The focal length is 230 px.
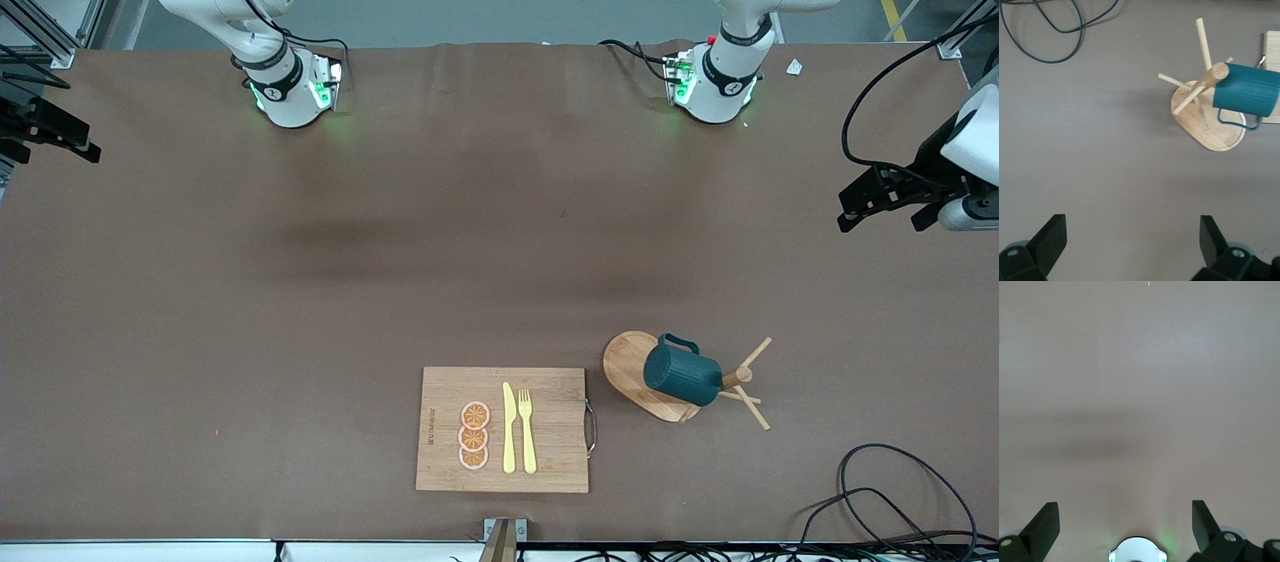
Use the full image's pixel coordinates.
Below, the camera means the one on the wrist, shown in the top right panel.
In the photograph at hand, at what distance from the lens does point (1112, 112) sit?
621mm

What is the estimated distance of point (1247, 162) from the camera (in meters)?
0.61

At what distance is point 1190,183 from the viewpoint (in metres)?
0.62

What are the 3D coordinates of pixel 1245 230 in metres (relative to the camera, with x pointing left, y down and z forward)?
(-0.298, 0.252, 0.619)

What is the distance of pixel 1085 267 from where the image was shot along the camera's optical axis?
2.103 ft

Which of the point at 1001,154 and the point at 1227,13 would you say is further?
the point at 1001,154

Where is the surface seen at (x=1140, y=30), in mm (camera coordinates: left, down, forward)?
(-3, -296, 610)

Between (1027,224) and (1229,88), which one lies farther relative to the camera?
(1027,224)

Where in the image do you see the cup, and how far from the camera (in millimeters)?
(1247, 90), 345 millimeters

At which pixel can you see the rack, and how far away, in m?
(1216, 132), 0.604 m

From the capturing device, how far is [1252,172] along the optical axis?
24.10 inches

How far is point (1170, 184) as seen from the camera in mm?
623

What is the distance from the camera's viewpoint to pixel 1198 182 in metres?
0.62

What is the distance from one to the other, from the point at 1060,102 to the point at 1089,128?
0.10m

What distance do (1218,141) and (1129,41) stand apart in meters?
0.36

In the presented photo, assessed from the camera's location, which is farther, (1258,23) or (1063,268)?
(1063,268)

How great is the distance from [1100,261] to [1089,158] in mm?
295

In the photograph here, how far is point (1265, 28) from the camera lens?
0.59m

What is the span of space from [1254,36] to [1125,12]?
35.2 centimetres
